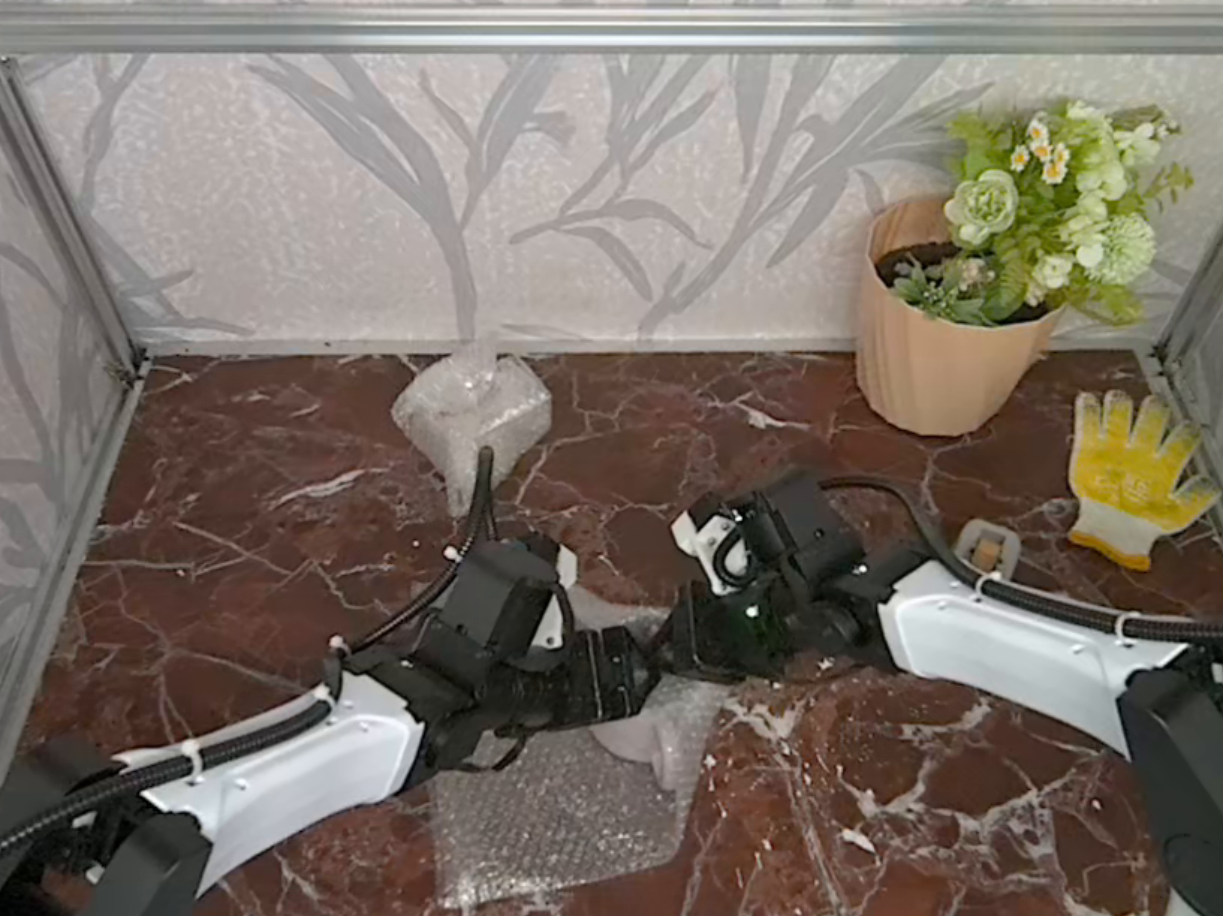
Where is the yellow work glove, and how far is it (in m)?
(1124, 478), 1.114 m
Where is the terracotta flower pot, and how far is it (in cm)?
(904, 349), 105.1 cm
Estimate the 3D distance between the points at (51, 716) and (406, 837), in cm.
33.7
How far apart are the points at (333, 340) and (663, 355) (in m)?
0.380
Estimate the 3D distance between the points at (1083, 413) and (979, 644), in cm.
65.6
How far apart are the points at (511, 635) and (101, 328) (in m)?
0.715
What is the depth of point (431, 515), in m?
1.093
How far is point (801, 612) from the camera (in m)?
0.718
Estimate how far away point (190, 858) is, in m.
0.448
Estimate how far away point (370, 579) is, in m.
1.044
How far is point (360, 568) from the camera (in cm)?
104.9
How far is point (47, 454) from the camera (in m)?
1.125
